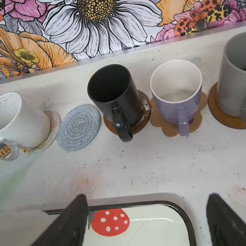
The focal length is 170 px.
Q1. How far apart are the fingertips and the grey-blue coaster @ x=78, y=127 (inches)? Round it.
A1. 13

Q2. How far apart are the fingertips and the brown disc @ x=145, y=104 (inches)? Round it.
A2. 11

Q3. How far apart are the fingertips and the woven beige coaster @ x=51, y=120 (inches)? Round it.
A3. 16

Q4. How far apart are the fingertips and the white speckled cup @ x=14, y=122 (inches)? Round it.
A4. 13

